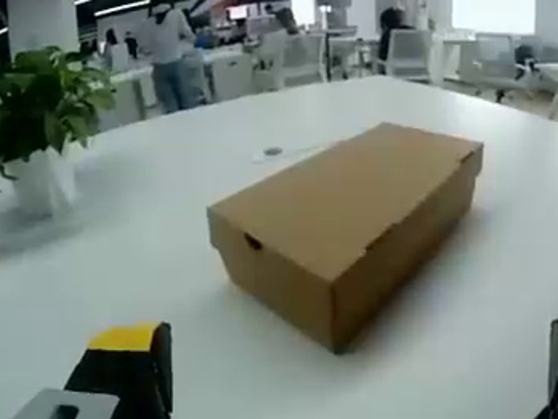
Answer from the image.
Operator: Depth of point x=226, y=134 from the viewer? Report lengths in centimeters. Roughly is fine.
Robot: 82
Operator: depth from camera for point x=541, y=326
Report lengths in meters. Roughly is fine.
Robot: 0.23
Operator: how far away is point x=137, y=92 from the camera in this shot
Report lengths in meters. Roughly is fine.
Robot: 2.95
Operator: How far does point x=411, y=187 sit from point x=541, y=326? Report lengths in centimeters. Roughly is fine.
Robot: 19
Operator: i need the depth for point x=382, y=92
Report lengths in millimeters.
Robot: 1022
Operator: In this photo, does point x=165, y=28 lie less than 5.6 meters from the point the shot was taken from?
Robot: yes
